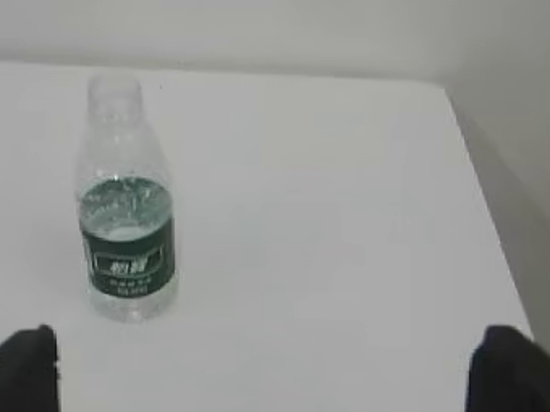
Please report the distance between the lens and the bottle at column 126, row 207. I'd estimate 468 millimetres.
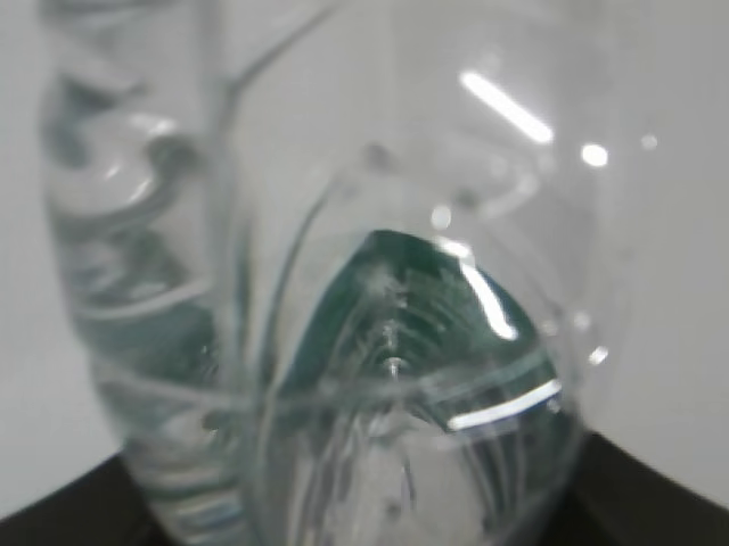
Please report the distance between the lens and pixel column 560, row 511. I'd estimate 70 millimetres.
